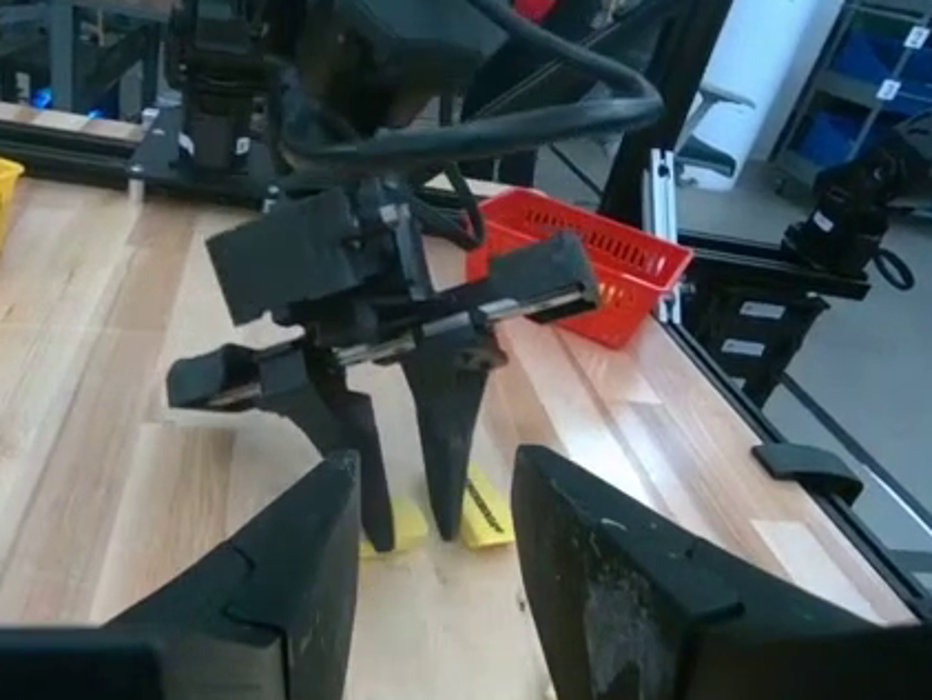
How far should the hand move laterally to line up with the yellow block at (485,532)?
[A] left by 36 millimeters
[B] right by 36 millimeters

B

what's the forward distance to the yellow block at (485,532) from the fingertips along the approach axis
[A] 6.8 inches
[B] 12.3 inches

A

